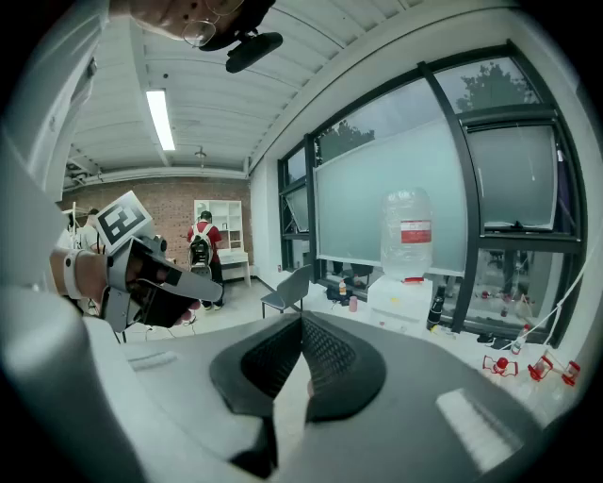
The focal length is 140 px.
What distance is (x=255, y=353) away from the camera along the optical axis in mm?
57

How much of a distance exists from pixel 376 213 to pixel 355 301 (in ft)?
2.84

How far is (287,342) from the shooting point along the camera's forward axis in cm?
8.2

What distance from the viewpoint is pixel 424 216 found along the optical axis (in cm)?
50.8

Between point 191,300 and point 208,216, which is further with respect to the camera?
point 208,216

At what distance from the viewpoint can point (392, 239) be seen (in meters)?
0.60

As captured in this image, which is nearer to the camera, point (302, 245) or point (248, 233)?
point (302, 245)

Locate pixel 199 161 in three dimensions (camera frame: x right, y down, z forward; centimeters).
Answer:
(-232.6, -180.4, 263.4)

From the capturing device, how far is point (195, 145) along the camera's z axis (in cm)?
206.9

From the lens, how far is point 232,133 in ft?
6.71

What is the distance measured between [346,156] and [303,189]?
951 millimetres

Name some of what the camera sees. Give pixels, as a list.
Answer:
- water dispenser (396, 301)

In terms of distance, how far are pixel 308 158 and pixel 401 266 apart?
190.5 centimetres

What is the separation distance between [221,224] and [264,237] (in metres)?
1.11

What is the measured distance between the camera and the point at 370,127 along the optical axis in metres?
1.19

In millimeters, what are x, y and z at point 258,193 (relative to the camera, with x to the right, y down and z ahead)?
(-918, -1020, 2995)

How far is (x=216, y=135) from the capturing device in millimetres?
1978

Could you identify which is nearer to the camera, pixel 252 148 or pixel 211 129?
pixel 211 129
